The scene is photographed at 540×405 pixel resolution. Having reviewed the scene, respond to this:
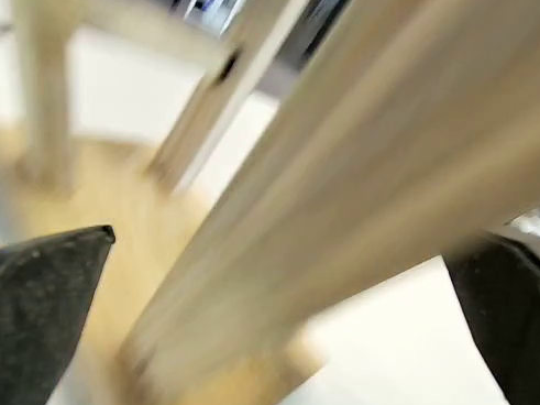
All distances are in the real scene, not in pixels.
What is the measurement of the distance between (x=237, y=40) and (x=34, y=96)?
12.7 centimetres

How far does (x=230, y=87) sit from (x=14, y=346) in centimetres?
20.8

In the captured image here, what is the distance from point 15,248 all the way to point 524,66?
0.099 metres

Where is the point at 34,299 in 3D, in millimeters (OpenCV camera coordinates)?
(-46, 19, 63)

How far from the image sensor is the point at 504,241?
7.1 centimetres

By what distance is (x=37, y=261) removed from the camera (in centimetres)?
6.4

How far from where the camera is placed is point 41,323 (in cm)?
6.4

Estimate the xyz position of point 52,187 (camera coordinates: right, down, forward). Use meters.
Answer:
(-0.138, -0.009, 0.205)

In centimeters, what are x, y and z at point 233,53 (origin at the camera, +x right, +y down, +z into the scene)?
(-2.5, -10.0, 22.8)

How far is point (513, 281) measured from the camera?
6.8 cm

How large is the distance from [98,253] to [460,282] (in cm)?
9.2

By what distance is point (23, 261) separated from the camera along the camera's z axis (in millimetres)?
60

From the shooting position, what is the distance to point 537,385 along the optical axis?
2.44 inches

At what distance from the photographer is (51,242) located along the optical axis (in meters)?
0.069

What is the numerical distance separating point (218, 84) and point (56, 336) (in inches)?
8.06

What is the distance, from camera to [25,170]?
20.2 centimetres

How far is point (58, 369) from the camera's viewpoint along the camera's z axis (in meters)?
0.069
